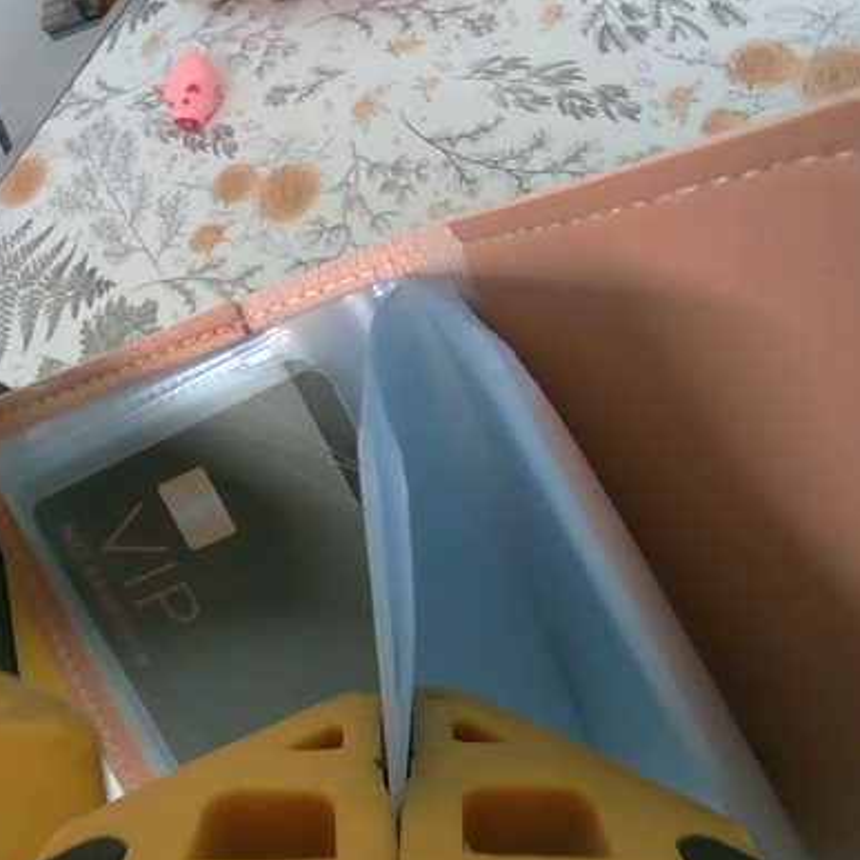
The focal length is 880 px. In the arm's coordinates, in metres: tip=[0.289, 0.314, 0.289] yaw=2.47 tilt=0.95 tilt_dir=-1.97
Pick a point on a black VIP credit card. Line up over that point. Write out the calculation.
Black VIP credit card: at (210, 554)
Spot straight below the gripper: (659, 802)
Gap right in the image ≈ -0.035 m
Gap up in the image ≈ 0.027 m
Image right, in the arm's axes = (cos(yaw), sin(yaw)) = (cos(2.47), sin(2.47)) = (-0.783, 0.622)
Image up, in the arm's axes = (-sin(yaw), cos(yaw)) = (-0.622, -0.783)
Move = gap right × image right + gap up × image up = -0.035 × (-0.783, 0.622) + 0.027 × (-0.622, -0.783) = (0.011, -0.043) m
Goal = tip + move = (0.289, 0.314) + (0.011, -0.043) = (0.300, 0.271) m
Length of the move = √(0.011² + (-0.043)²) = 0.044 m
Lined up already (within 0.02 m)? 0.044 ≥ 0.02, so no
